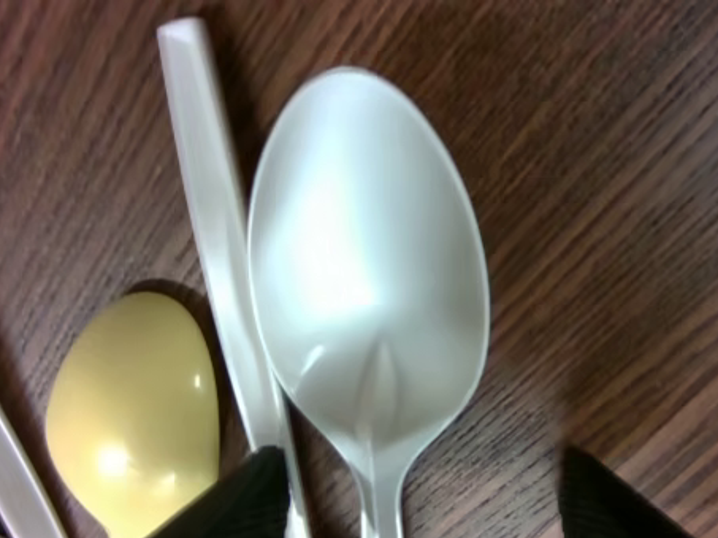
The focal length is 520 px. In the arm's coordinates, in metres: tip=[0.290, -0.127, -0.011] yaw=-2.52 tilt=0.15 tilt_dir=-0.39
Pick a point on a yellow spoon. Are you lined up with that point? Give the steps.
Yellow spoon: pixel (130, 426)
Spot straight below the gripper: (423, 466)
Offset right in the image ≈ -0.052 m
Offset up in the image ≈ 0.010 m
Image right, in the arm's axes = (cos(yaw), sin(yaw)) = (cos(-2.52), sin(-2.52)) = (-0.813, -0.582)
Image up, in the arm's axes = (-sin(yaw), cos(yaw)) = (0.582, -0.813)
Move = offset right * image right + offset up * image up = -0.052 * (-0.813, -0.582) + 0.010 * (0.582, -0.813) = (0.048, 0.022) m
New position = tip + move = (0.290, -0.127) + (0.048, 0.022) = (0.338, -0.105) m
Distance to move = sqrt(0.048^2 + 0.022^2) = 0.053 m
Lined up (within 0.02 m)? 0.053 >= 0.02, so no
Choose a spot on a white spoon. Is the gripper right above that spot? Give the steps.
White spoon: pixel (366, 253)
Spot straight below the gripper: (423, 466)
Offset right in the image ≈ -0.009 m
Offset up in the image ≈ 0.041 m
Image right, in the arm's axes = (cos(yaw), sin(yaw)) = (cos(-2.52), sin(-2.52)) = (-0.813, -0.582)
Image up, in the arm's axes = (-sin(yaw), cos(yaw)) = (0.582, -0.813)
Move = offset right * image right + offset up * image up = -0.009 * (-0.813, -0.582) + 0.041 * (0.582, -0.813) = (0.031, -0.028) m
New position = tip + move = (0.290, -0.127) + (0.031, -0.028) = (0.321, -0.155) m
Distance to move = sqrt(0.031^2 + (-0.028)^2) = 0.042 m
Lined up (within 0.02 m)? 0.042 >= 0.02, so no
